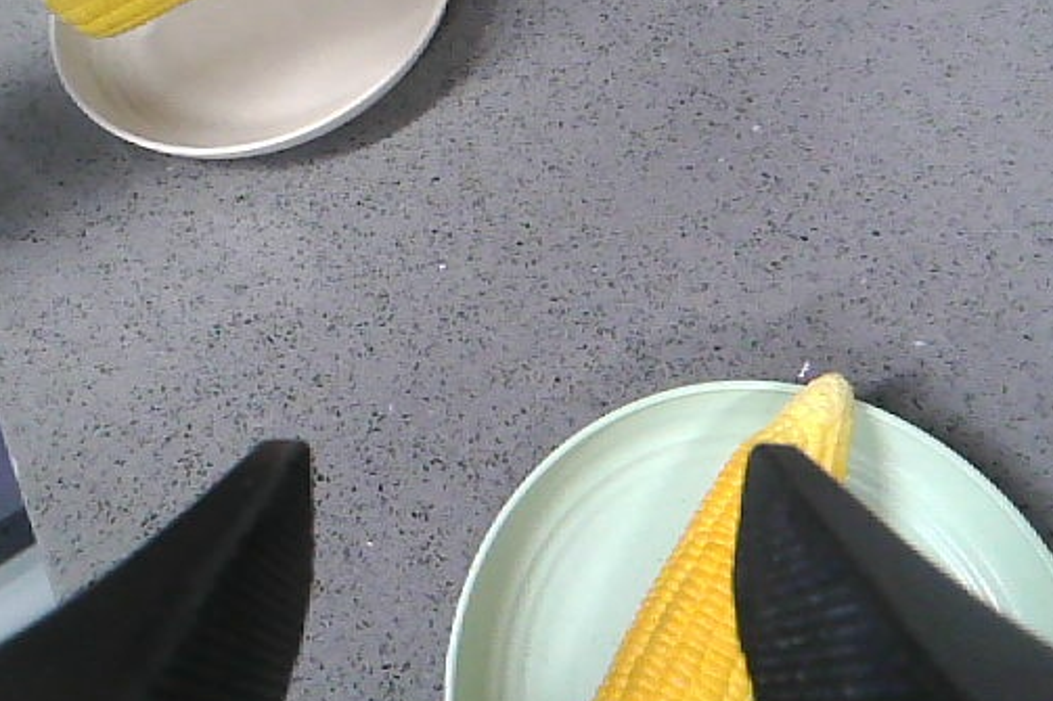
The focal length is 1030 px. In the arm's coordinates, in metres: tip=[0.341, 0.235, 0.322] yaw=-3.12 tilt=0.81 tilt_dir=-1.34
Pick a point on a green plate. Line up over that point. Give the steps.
Green plate: at (570, 555)
Spot straight below the gripper: (666, 638)
Gap right in the image ≈ -0.033 m
Gap up in the image ≈ 0.029 m
Image right, in the arm's axes = (cos(yaw), sin(yaw)) = (cos(-3.12), sin(-3.12)) = (-1.000, -0.022)
Image up, in the arm's axes = (-sin(yaw), cos(yaw)) = (0.022, -1.000)
Move = gap right × image right + gap up × image up = -0.033 × (-1.000, -0.022) + 0.029 × (0.022, -1.000) = (0.034, -0.028) m
Goal = tip + move = (0.341, 0.235) + (0.034, -0.028) = (0.375, 0.207) m
Distance to move = √(0.034² + (-0.028)²) = 0.044 m
Lined up already (within 0.02 m)? 0.044 ≥ 0.02, so no
